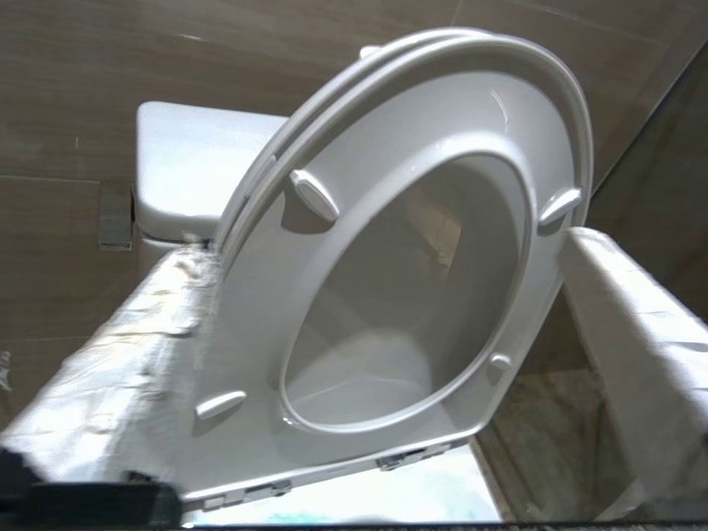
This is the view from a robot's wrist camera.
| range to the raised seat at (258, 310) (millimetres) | 357 |
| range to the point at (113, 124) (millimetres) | 556 |
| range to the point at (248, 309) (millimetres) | 353 |
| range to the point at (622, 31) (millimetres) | 679 |
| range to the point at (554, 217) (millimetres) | 404 |
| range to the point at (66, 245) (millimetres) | 657 |
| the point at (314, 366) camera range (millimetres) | 456 |
